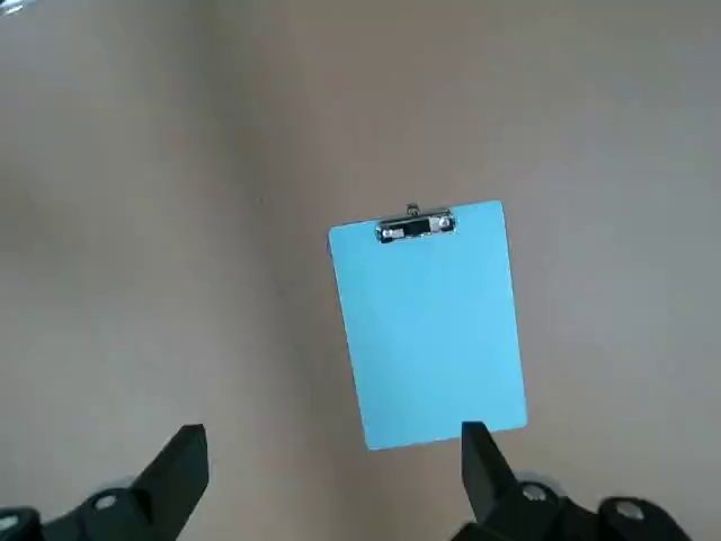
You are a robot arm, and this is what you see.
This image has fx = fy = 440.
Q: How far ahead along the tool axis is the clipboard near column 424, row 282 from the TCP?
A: 16.0 inches
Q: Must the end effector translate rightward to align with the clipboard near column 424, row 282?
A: Yes
